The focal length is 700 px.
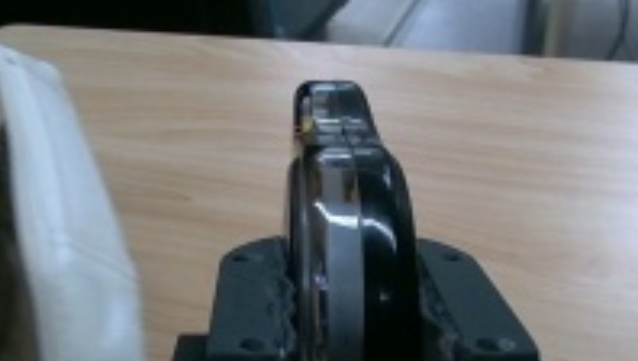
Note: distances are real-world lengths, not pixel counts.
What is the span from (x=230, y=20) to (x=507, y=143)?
1196 millimetres

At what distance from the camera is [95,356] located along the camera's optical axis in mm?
165

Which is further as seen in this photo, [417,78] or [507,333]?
[417,78]

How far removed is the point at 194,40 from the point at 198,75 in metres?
0.059

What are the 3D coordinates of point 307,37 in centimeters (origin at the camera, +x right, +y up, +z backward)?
(-3.2, 36.9, -187.1)

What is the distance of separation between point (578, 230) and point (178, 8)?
1245 mm

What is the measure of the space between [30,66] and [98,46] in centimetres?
29.7

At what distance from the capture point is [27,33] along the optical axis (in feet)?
1.952

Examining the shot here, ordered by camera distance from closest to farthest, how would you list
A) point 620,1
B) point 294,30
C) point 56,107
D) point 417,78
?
point 56,107 < point 417,78 < point 294,30 < point 620,1

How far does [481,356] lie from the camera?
0.238 feet

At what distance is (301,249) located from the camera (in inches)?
3.65

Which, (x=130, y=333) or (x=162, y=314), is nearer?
(x=130, y=333)

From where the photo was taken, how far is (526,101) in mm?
418

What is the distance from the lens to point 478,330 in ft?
0.253

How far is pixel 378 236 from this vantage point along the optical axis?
0.296ft

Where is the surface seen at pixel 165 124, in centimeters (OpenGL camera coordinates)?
(-9.6, 3.5, -44.2)

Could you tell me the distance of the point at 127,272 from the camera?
0.188 meters

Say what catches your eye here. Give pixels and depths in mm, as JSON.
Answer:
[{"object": "black clip", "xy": [346, 269], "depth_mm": 88}]
